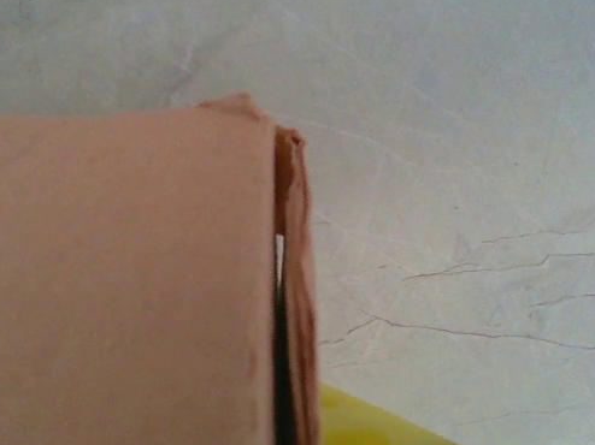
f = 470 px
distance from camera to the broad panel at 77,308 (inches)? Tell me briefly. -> The z-distance from the camera to the broad panel at 77,308 is 3.4 in.
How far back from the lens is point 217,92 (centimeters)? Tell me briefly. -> The estimated depth of point 217,92 from the camera is 12.3 cm.
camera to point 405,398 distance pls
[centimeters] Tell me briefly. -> Measured from the camera, point 405,398 is 16.2 cm away.
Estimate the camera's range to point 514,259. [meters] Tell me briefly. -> The range from the camera to point 514,259 is 0.159 m.
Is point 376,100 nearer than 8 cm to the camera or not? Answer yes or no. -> No
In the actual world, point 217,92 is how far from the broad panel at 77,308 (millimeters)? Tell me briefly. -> A string stretched from point 217,92 to the broad panel at 77,308 would measure 66 mm.
